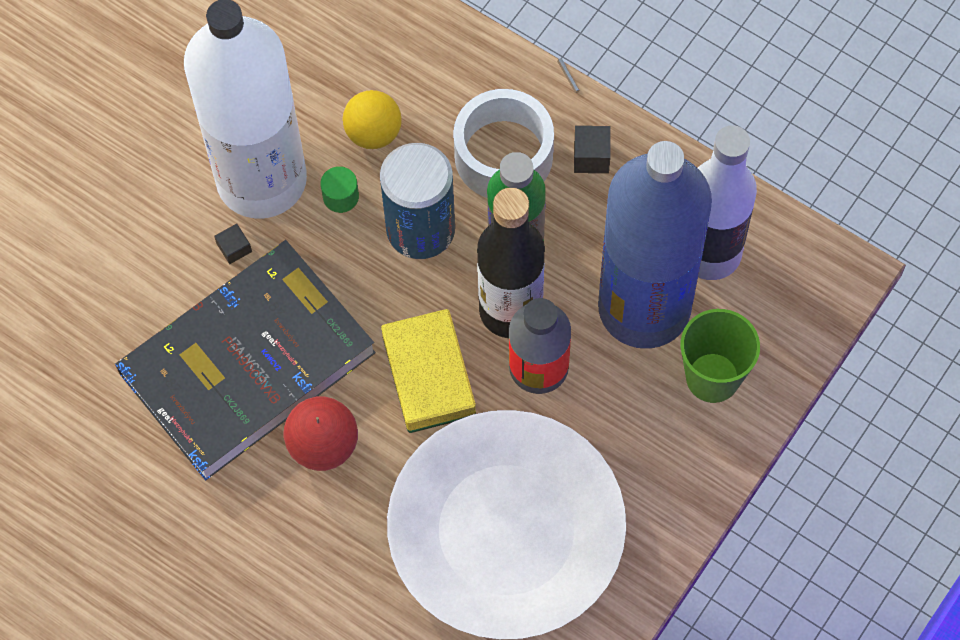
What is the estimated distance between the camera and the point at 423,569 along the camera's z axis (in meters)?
2.034

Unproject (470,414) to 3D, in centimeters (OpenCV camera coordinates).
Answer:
(-0.9, 8.7, 209.3)

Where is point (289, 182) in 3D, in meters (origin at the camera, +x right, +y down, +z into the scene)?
(-0.179, -0.129, 2.143)

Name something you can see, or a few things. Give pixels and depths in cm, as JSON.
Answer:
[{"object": "plate", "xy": [506, 524], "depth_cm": 206.0}, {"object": "cube", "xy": [592, 149], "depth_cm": 217.0}]

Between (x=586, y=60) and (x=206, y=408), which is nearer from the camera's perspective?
(x=206, y=408)

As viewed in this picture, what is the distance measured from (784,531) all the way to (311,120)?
1094 millimetres

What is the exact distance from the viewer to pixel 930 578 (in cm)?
300.0

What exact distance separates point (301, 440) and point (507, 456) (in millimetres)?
191

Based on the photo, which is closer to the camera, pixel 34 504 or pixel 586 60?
pixel 34 504

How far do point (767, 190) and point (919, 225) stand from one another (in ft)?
3.486

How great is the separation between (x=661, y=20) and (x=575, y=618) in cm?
148.4

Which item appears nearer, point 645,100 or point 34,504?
point 34,504

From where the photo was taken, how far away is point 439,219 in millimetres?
2094

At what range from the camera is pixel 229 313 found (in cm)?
211.7

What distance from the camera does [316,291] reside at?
6.971 feet

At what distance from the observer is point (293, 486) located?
2.080 m

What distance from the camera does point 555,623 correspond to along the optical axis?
6.575ft

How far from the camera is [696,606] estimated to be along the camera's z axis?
2990mm
